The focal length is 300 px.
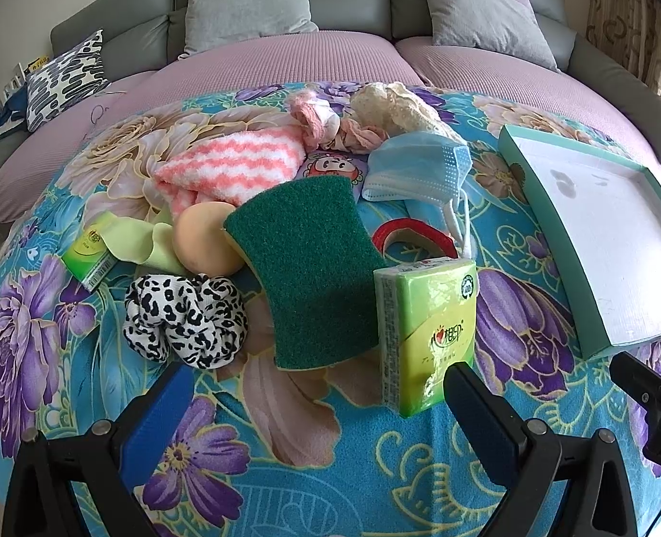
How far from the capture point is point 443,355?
11.7cm

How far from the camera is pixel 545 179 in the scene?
0.231 m

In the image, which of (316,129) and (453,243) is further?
(316,129)

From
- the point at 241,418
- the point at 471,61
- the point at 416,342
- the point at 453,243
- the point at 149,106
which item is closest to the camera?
the point at 416,342

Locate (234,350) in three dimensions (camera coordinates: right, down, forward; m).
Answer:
(-0.051, 0.044, 0.148)

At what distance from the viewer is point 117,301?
179mm

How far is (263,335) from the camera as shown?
0.163 m

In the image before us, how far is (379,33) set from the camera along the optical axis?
28.43 inches

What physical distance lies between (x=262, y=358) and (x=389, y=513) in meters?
0.108

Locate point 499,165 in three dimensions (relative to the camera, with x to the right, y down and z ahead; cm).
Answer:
(16.9, -10.4, 24.7)

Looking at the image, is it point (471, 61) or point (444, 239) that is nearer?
point (444, 239)

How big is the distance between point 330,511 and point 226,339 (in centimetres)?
10.5

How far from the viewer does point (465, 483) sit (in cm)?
10.9

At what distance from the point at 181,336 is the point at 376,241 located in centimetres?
12.4

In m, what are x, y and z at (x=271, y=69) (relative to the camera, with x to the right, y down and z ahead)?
(-0.102, -0.360, 0.435)

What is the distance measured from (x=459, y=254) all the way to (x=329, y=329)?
0.304 feet

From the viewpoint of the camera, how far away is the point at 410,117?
0.623ft

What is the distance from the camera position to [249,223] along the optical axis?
0.148m

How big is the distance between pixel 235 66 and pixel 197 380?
57.7 cm

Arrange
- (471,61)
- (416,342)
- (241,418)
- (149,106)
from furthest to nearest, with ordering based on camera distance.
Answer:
(471,61) → (149,106) → (241,418) → (416,342)

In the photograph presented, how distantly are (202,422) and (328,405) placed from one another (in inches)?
2.70

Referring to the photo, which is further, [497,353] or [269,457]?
[497,353]

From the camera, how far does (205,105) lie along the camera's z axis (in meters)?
0.349
